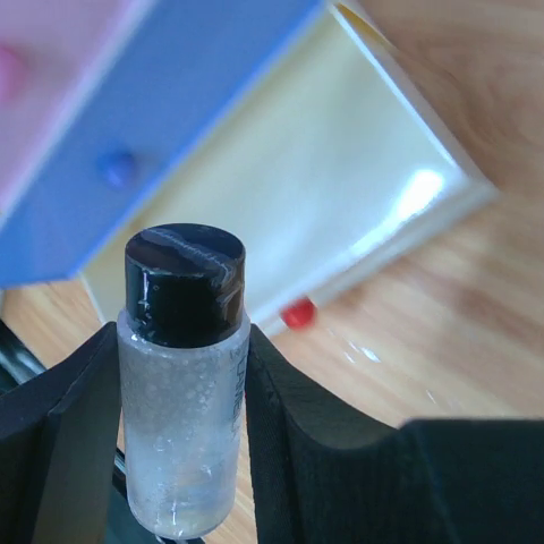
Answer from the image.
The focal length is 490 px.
Q1. Planning a pinch grasp: is the black cap near column 185, row 278 narrower than the 1 centimetre finger gap? (Y/N)
A1. N

Q2. Which is closest to the camera between the red knob near column 298, row 312 and the black cap near column 185, row 278?
A2. the black cap

